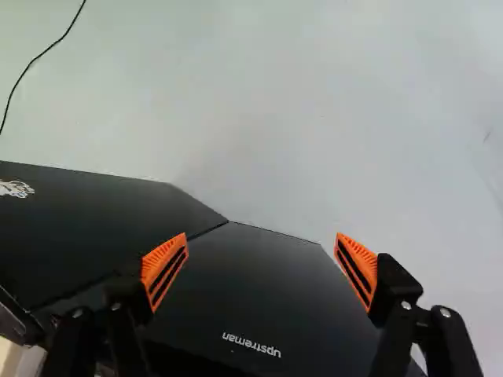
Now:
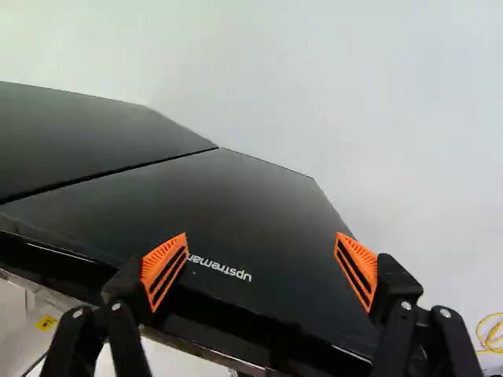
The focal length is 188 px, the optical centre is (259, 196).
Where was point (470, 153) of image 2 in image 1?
[460, 236]
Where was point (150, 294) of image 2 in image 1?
on the gripper
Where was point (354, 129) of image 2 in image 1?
[350, 212]
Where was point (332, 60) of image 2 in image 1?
[327, 157]
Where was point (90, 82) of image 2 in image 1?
[126, 161]
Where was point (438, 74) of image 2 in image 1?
[416, 170]
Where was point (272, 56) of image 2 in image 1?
[279, 152]
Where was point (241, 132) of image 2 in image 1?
[250, 209]
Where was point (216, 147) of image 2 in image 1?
[227, 221]
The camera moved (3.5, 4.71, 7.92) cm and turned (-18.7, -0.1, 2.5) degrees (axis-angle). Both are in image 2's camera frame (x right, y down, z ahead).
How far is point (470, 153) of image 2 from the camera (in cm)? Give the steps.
In image 1: (460, 236)
Lens distortion: too large to triangulate
Depth by eye ≈ 77.3 cm
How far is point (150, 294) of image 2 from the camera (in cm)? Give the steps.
In image 1: it moves with the camera, so can't triangulate
Depth by eye ≈ 12.3 cm
